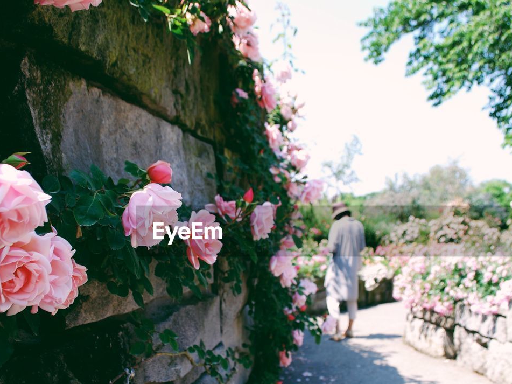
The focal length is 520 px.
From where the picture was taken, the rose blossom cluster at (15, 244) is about 526 millimetres away.
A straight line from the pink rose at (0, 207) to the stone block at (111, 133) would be 463 millimetres long.
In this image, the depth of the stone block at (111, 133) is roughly 922 millimetres.
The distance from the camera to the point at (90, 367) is 812 millimetres.
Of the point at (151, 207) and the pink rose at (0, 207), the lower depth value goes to the pink rose at (0, 207).
